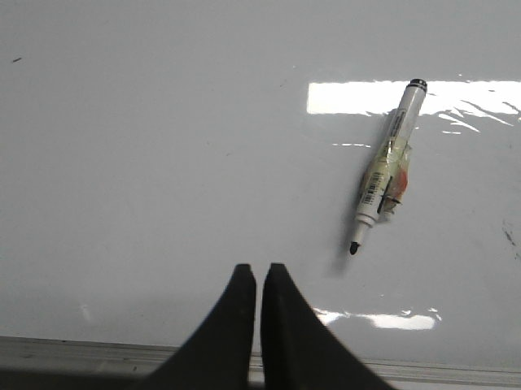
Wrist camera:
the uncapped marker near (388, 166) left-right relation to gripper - Right.
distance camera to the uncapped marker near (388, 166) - 0.27 m.
